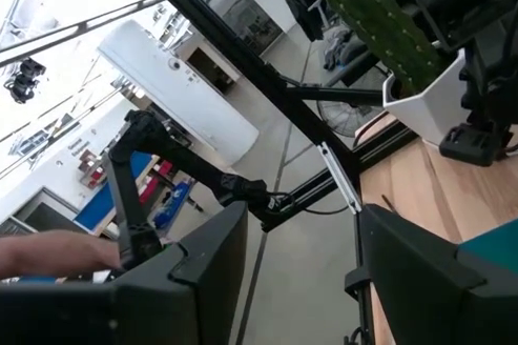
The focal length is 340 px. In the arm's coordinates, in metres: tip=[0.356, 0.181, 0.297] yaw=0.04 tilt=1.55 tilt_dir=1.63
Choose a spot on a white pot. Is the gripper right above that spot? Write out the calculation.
White pot: at (431, 113)
Where the gripper would land: below the picture
Gap right in the picture ≈ 0.101 m
Gap up in the picture ≈ 0.376 m
Picture right, in the arm's axes = (cos(yaw), sin(yaw)) = (cos(0.04), sin(0.04)) = (0.999, 0.040)
Picture up, in the arm's axes = (-sin(yaw), cos(yaw)) = (-0.040, 0.999)
Move = gap right × picture right + gap up × picture up = 0.101 × (0.999, 0.040) + 0.376 × (-0.040, 0.999) = (0.086, 0.380) m
New position = tip + move = (0.356, 0.181) + (0.086, 0.380) = (0.442, 0.561) m
Distance to move = √(0.086² + 0.380²) = 0.390 m
Lined up (within 0.02 m)? 0.390 ≥ 0.02, so no
